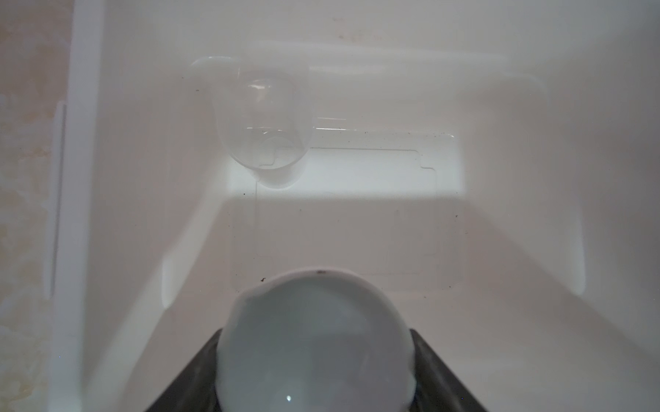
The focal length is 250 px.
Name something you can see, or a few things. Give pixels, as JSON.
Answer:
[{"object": "small round dish", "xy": [314, 349]}]

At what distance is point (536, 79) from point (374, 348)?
0.24m

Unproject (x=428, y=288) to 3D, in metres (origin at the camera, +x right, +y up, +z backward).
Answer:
(0.113, -0.090, -0.297)

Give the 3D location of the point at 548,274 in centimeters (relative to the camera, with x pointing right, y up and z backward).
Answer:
(17.7, -5.2, -21.4)

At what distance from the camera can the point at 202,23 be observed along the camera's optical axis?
144mm

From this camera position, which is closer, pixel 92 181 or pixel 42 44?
pixel 92 181

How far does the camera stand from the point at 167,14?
0.431 ft

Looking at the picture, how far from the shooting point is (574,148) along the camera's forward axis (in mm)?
198

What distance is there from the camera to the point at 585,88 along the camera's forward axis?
190 millimetres

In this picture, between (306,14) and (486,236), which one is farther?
(486,236)

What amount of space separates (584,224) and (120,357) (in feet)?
0.99

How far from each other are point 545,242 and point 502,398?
129 millimetres

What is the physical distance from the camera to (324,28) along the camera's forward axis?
15.6 centimetres

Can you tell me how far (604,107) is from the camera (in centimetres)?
18.1

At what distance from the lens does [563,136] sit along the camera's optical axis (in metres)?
0.20

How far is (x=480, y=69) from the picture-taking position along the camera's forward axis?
0.660 ft

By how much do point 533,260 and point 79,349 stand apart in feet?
1.01

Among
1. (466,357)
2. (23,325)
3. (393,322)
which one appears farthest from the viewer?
(23,325)
